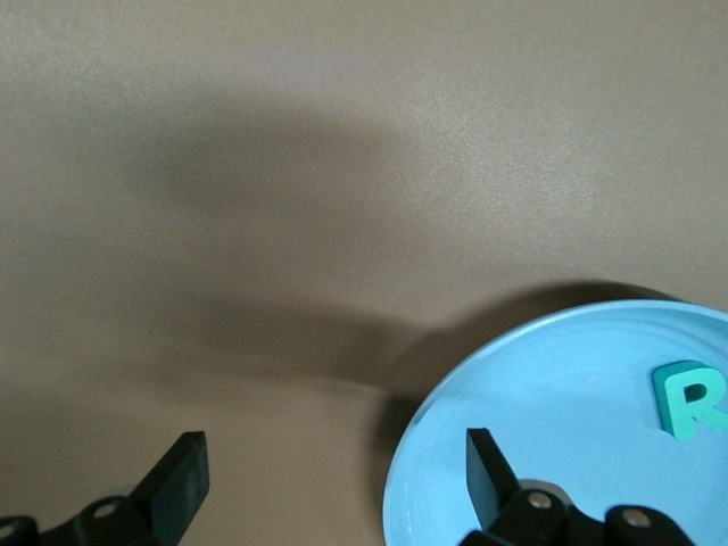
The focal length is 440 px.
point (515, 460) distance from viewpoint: 209 millimeters.
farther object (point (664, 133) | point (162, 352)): Point (162, 352).
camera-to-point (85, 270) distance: 193 millimeters.
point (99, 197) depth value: 184 millimeters.
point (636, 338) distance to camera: 191 millimeters.
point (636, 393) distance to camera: 200 millimeters.
